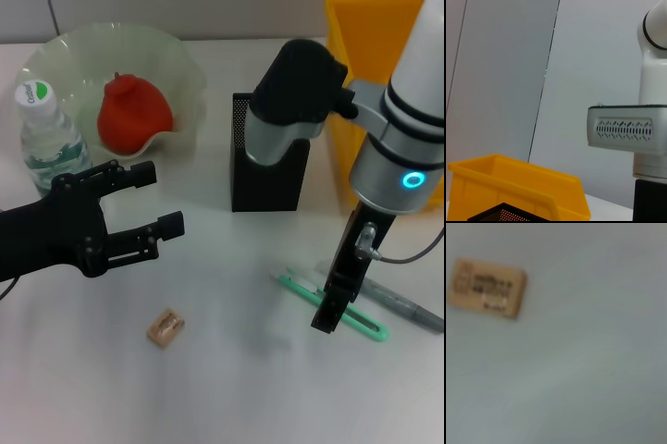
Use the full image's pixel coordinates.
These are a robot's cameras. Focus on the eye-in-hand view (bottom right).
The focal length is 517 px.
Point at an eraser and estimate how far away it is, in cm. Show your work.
Location: (486, 287)
Opposite edges: (450, 280), (523, 294)
Size in the image = √((523 - 450)² + (294 - 280)²) = 74 px
Real size ≈ 3.5 cm
Distance from the camera = focal length × real size / size in the image = 517 × 3.5 / 74 = 24.5 cm
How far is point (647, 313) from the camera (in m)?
0.233
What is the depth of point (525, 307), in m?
0.242
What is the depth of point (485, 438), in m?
0.239
